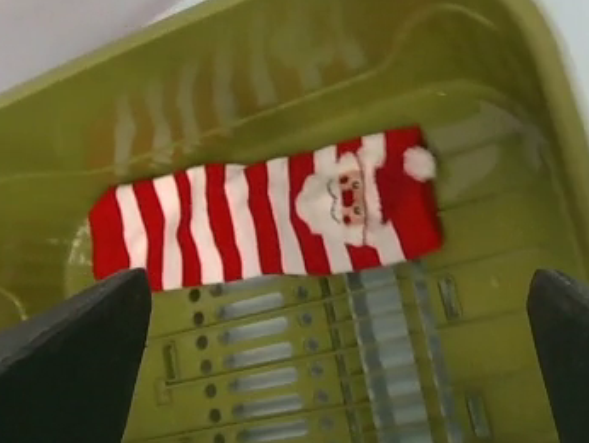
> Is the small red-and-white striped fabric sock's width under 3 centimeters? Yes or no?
no
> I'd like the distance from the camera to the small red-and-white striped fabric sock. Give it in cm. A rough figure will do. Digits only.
39
